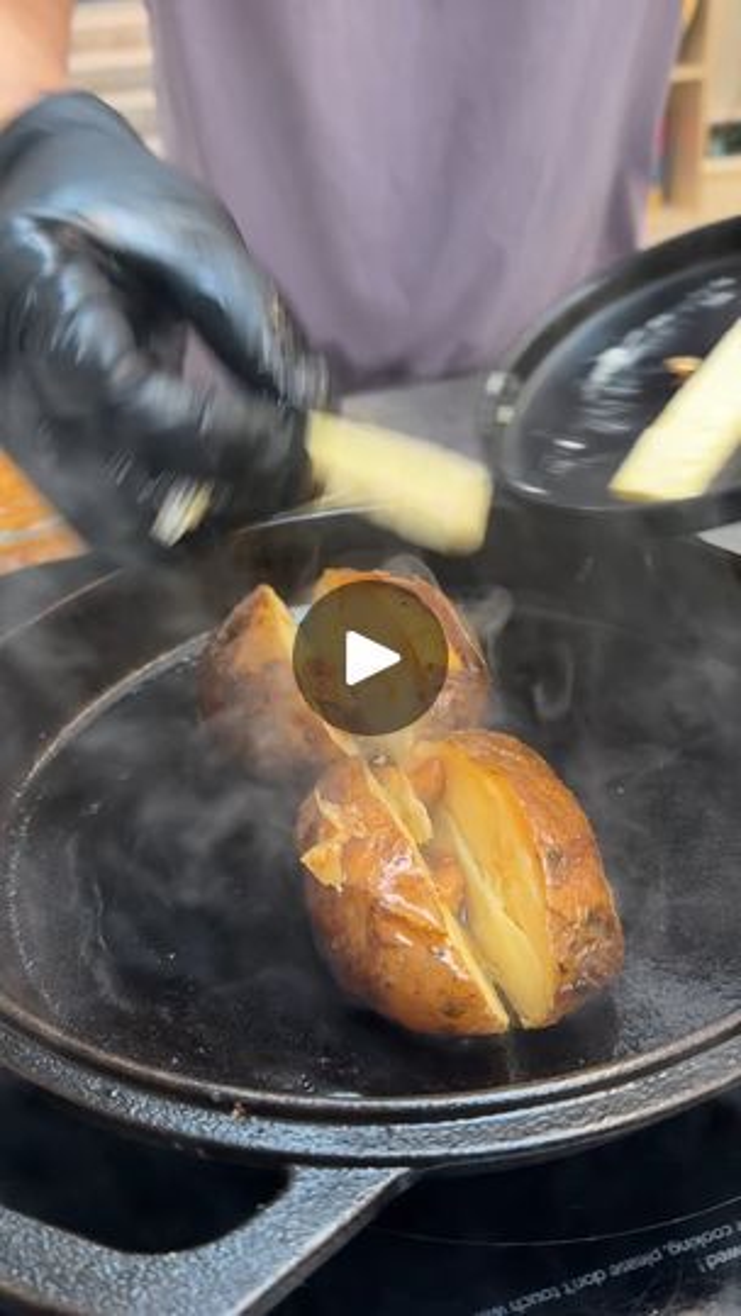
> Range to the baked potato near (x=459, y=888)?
588mm
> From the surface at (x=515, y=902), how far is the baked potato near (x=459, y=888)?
18mm
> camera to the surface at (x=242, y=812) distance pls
679mm
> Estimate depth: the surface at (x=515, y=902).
578mm
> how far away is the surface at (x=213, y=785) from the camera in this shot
693mm
